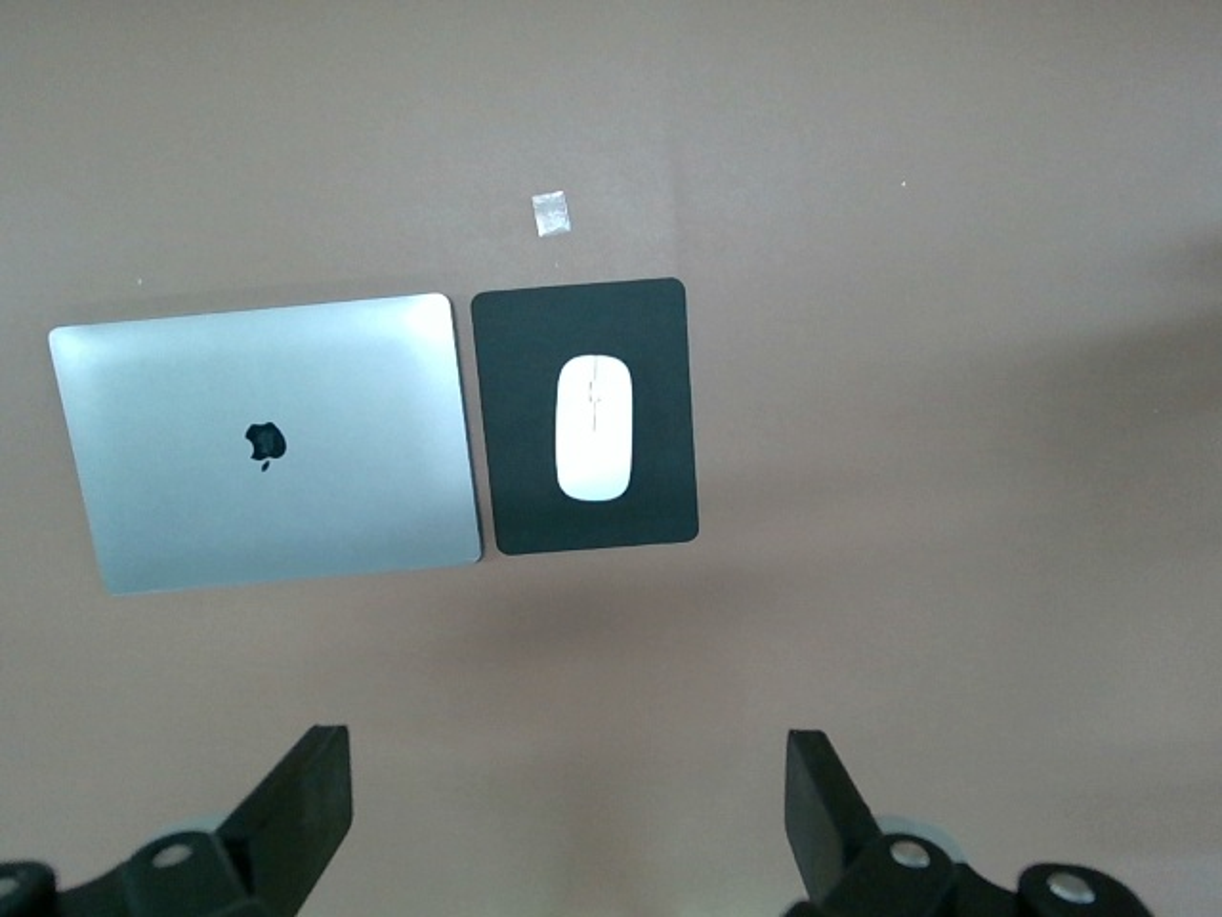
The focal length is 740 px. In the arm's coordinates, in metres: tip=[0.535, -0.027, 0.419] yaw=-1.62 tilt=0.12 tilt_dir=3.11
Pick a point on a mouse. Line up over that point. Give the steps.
Mouse: pixel (592, 426)
Spot straight below the gripper: (601, 437)
Offset right in the picture ≈ -0.006 m
Offset up in the picture ≈ 0.009 m
Picture right, in the arm's axes = (cos(yaw), sin(yaw)) = (cos(-1.62), sin(-1.62)) = (-0.049, -0.999)
Picture up, in the arm's axes = (-sin(yaw), cos(yaw)) = (0.999, -0.049)
Move = offset right · picture right + offset up · picture up = -0.006 · (-0.049, -0.999) + 0.009 · (0.999, -0.049) = (0.009, 0.006) m
Goal = tip + move = (0.535, -0.027) + (0.009, 0.006) = (0.544, -0.021) m
Length of the move = √(0.009² + 0.006²) = 0.011 m
Lined up before the move (within 0.02 m)? 0.011 < 0.02, so yes
